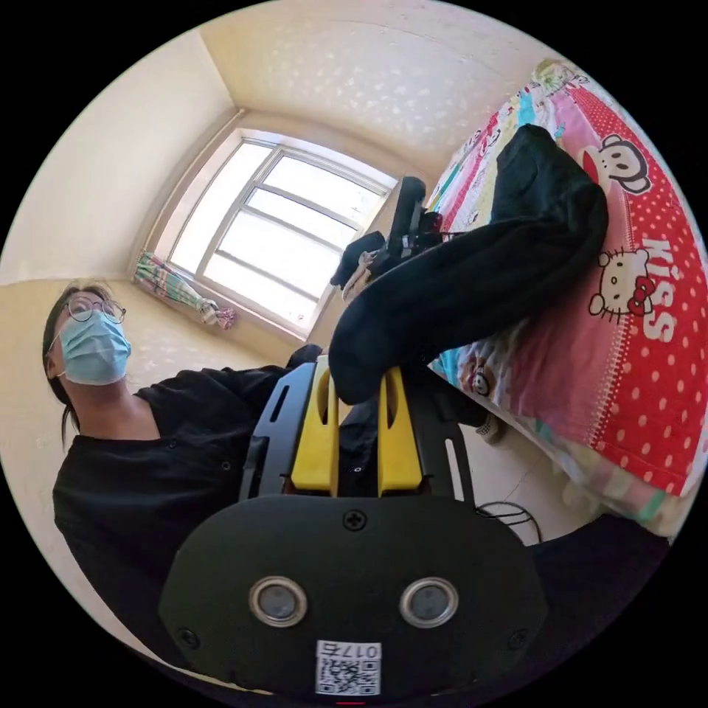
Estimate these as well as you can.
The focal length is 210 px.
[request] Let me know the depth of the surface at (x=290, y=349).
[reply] 1.74 m
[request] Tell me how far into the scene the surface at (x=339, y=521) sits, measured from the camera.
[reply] 0.04 m
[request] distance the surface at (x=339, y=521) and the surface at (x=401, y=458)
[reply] 0.03 m
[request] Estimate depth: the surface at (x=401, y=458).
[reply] 0.07 m
